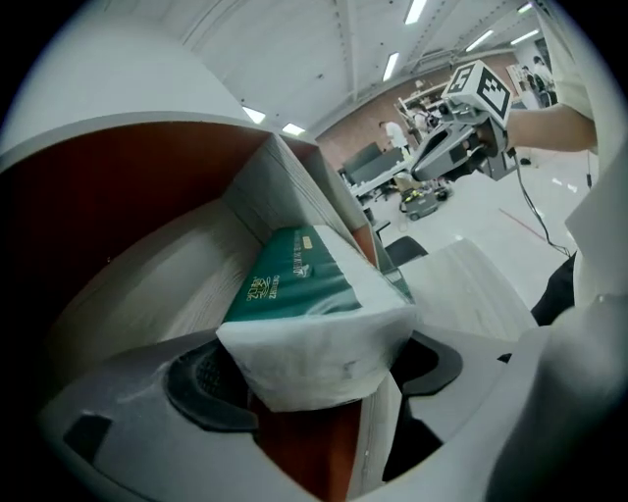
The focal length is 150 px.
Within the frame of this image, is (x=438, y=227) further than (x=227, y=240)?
Yes

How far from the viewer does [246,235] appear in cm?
23.5

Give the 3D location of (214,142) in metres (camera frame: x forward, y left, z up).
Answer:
(0.096, 0.089, 0.094)

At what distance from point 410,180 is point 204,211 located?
8.968 feet

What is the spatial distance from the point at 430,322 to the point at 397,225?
230.9 cm

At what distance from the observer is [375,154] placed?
1.978 meters

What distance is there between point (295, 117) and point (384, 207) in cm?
323.1

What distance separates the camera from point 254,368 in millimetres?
70

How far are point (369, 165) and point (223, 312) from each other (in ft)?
8.451

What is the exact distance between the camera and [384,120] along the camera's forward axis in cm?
330.9

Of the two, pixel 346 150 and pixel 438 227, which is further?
pixel 346 150

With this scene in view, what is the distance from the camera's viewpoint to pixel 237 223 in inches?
9.01

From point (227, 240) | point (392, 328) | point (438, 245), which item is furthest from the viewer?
point (438, 245)

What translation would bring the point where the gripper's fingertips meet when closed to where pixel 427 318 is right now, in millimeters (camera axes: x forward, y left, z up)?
(253, -322, -150)

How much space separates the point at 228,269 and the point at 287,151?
0.570 feet

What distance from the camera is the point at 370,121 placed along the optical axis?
3447mm

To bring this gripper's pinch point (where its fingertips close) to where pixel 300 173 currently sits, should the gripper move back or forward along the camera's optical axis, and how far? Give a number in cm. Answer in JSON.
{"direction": "forward", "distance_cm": 6.3}

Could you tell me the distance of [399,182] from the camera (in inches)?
95.89

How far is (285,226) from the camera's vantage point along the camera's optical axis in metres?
0.222

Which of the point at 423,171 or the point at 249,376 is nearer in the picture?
the point at 249,376

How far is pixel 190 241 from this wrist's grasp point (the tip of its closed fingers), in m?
0.187

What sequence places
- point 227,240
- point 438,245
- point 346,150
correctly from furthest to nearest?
point 346,150
point 438,245
point 227,240

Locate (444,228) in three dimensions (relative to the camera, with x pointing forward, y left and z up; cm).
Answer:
(154.0, -161.2, 27.9)

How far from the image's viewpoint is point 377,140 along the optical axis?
369.9 cm

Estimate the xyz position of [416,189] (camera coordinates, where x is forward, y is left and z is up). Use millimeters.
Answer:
(1873, -1475, 911)

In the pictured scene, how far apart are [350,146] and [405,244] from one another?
4365 millimetres

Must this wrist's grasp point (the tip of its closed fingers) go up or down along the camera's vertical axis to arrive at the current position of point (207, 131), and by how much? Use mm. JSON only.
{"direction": "up", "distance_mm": 144}
